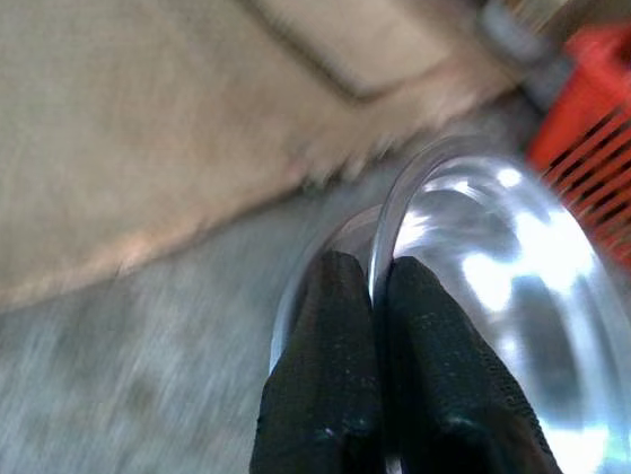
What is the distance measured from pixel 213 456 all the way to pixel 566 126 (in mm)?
247

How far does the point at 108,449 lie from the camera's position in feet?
0.387

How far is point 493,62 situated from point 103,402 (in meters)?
0.373

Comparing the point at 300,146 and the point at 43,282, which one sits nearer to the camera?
the point at 43,282

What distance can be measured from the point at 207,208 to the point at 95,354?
2.38 inches

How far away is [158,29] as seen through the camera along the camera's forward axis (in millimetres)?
208

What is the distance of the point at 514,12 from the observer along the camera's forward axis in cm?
36.7

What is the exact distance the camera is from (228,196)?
17.2 centimetres

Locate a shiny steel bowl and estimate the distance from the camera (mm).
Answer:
(514, 275), 179 mm

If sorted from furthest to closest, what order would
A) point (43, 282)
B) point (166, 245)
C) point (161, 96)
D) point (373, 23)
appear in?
point (373, 23) > point (161, 96) > point (166, 245) > point (43, 282)

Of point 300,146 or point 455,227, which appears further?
point 300,146

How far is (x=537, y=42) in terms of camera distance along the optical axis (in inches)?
14.71

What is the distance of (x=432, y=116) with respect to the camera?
0.898 feet

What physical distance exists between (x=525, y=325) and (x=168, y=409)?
0.439 feet

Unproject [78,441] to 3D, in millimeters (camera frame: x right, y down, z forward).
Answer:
(-59, 51, 116)

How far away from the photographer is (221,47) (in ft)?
0.725

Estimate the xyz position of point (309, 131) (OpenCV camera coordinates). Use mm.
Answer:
(-2, -49, 212)

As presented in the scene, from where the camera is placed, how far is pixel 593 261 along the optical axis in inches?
6.84
